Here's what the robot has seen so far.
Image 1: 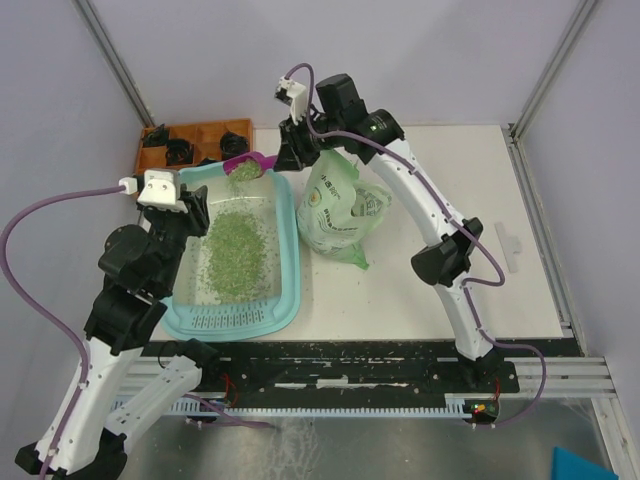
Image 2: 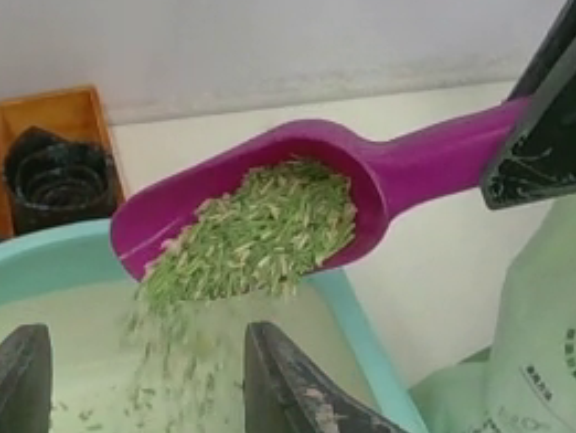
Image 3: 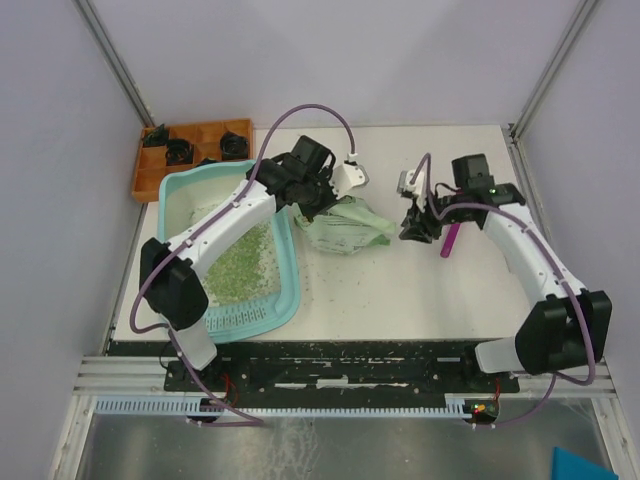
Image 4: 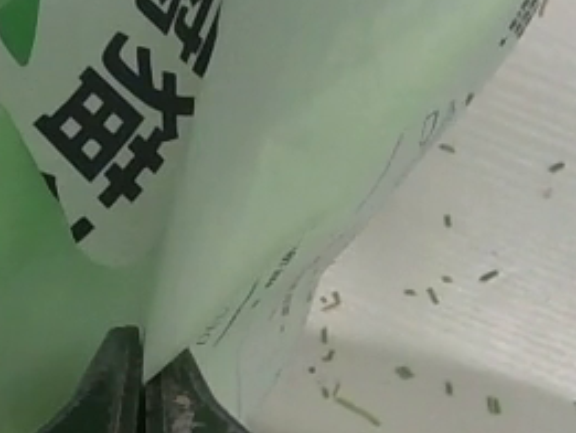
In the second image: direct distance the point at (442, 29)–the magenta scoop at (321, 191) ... 50 cm
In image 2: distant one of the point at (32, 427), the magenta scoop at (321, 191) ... the magenta scoop at (321, 191)
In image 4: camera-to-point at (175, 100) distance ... 16 cm
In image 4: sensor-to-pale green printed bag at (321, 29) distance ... 12 cm
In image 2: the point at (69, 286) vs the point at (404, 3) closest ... the point at (69, 286)
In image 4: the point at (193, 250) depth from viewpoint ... 12 cm
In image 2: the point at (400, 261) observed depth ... 69 cm
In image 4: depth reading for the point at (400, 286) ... 32 cm
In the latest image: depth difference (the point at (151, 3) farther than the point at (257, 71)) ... 4 cm
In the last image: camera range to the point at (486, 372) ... 33 cm
